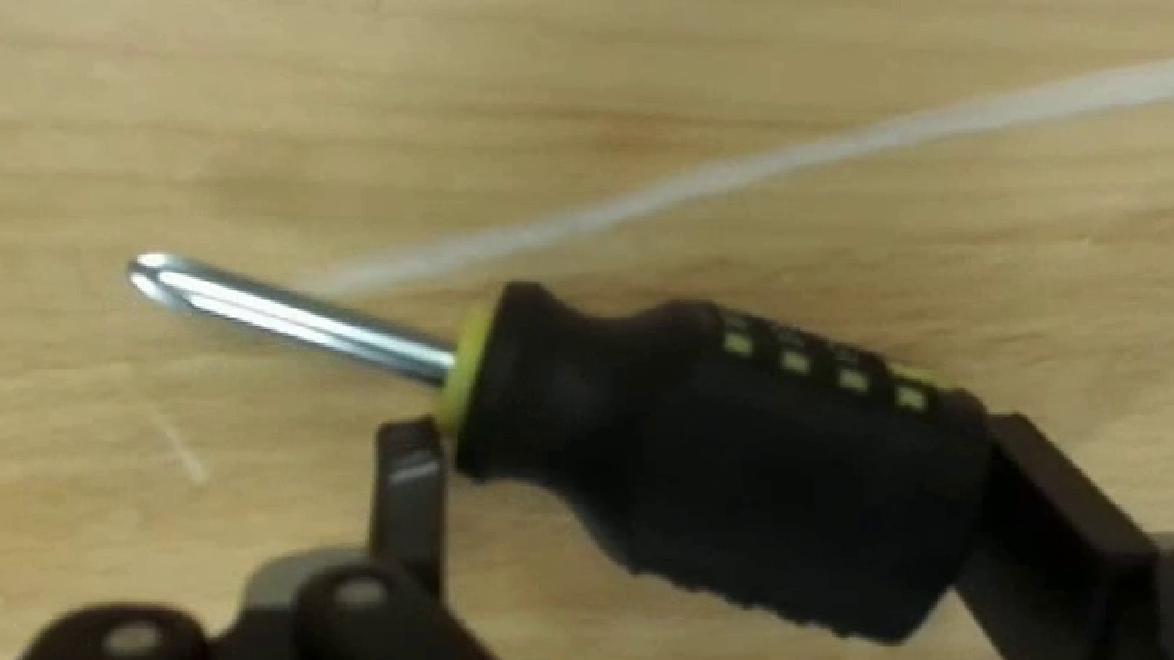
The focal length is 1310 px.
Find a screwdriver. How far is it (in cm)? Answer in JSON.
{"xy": [764, 463], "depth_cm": 13.9}
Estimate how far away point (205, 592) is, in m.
0.17
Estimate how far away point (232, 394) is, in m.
0.17
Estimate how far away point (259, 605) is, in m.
0.13
